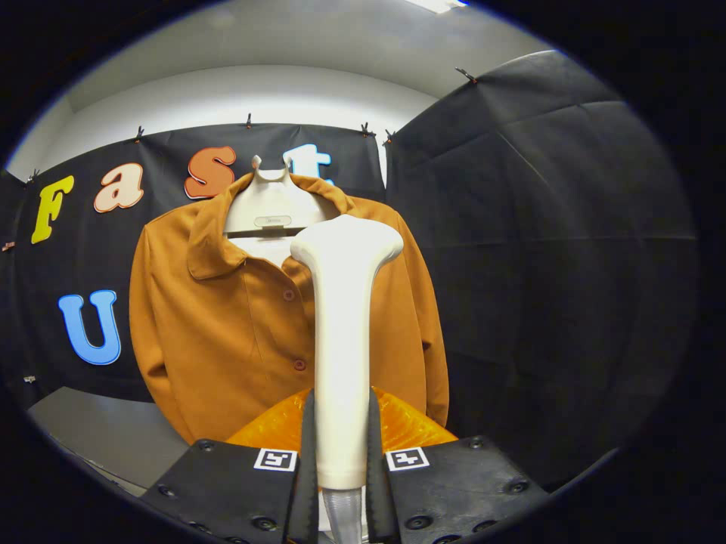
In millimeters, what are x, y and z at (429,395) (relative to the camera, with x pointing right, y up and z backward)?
(117, -238, -362)

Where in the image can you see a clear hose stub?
(342, 514)

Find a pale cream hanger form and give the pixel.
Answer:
[268, 208]

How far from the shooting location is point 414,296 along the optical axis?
0.369 m

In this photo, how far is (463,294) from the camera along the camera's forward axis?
76.1 centimetres

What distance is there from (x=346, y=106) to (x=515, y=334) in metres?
1.488

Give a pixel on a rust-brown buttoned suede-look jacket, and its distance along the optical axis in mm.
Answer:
(217,325), 256 mm

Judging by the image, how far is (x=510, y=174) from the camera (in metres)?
0.564

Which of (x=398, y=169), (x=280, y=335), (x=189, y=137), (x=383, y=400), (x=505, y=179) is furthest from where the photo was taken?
(x=398, y=169)

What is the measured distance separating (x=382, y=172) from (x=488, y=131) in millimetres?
683

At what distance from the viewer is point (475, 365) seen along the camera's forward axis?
0.685 metres

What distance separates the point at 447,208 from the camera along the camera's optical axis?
0.831 metres

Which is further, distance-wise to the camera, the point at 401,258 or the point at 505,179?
the point at 505,179

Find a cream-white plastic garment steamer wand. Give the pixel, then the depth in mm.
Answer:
(342,332), 127 mm

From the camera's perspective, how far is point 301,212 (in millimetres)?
339

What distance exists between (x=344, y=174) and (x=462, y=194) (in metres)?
0.555

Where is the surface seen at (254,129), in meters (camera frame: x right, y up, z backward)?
(-0.461, 0.739, -0.849)

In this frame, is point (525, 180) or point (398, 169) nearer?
point (525, 180)

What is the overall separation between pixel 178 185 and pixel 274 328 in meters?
0.840

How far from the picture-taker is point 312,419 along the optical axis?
0.307 ft

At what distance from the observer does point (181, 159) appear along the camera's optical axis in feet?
2.236
